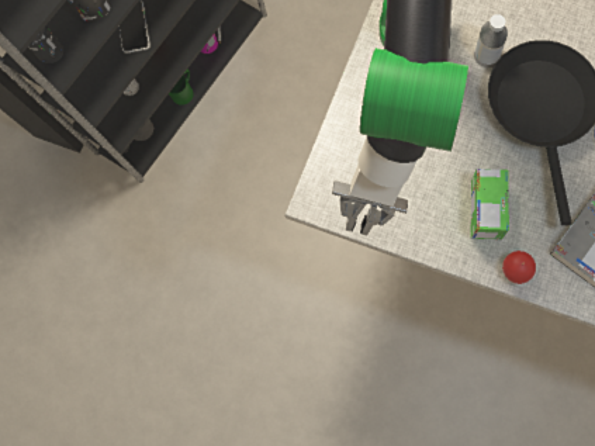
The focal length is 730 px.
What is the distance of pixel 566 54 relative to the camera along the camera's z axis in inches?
58.21

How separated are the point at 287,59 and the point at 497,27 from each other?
50.83 inches

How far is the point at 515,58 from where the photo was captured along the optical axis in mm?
1496

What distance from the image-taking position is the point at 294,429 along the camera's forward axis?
2276 mm

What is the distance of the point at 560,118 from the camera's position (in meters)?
1.472

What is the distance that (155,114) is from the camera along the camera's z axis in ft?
8.437

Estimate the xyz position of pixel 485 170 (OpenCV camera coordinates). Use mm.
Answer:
(365, -102, 1382)

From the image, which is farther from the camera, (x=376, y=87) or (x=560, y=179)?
(x=560, y=179)

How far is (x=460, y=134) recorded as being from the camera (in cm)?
148.9

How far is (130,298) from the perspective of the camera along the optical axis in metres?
2.433

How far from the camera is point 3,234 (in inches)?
99.60

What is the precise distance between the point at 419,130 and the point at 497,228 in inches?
22.44

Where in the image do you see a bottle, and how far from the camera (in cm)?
(491, 41), 142.1 cm

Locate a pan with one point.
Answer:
[546,102]

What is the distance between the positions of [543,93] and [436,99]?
30.10 inches

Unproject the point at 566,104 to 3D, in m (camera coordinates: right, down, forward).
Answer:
(0.564, -0.251, 1.479)

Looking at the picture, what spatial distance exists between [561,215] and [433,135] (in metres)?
0.622
